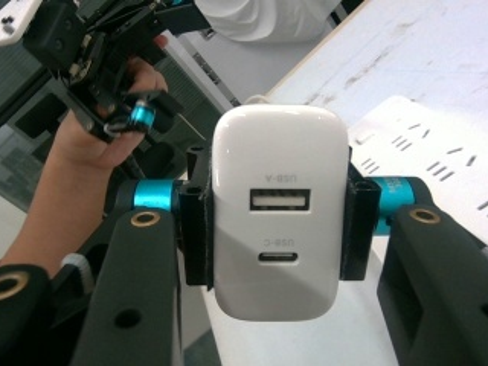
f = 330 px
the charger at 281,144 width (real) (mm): 33
